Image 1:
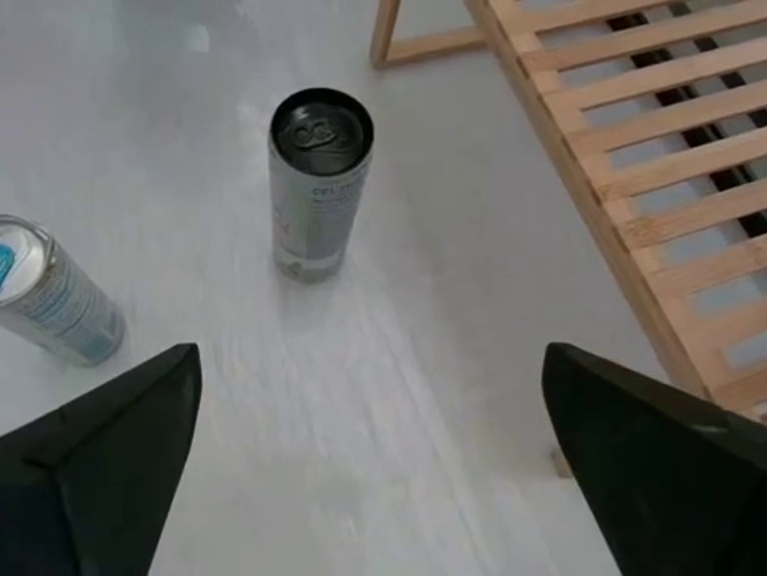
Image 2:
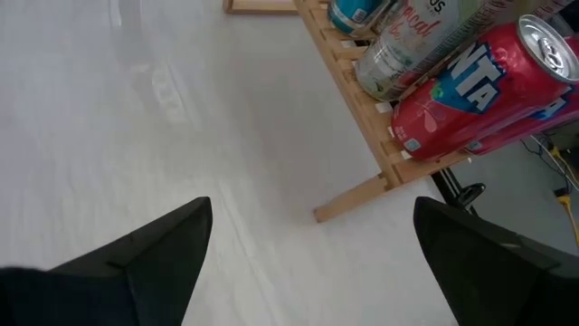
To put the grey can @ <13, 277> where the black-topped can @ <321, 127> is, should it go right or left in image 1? right
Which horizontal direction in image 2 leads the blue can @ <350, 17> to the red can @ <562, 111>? right
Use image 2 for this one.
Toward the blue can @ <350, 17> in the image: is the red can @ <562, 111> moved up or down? up
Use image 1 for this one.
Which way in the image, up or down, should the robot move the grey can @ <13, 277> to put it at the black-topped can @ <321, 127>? up
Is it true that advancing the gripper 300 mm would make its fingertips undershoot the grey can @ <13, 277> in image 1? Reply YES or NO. NO
